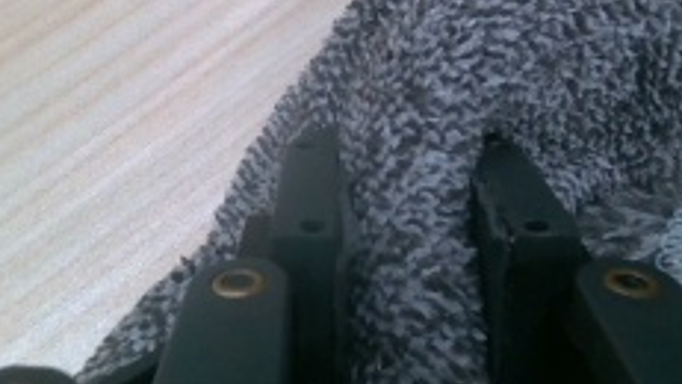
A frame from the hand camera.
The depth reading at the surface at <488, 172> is 84 millimetres.
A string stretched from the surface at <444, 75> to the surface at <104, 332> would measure 81 millimetres.
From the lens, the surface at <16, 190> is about 127 millimetres away.
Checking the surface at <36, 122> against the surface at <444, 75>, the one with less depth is the surface at <444, 75>.
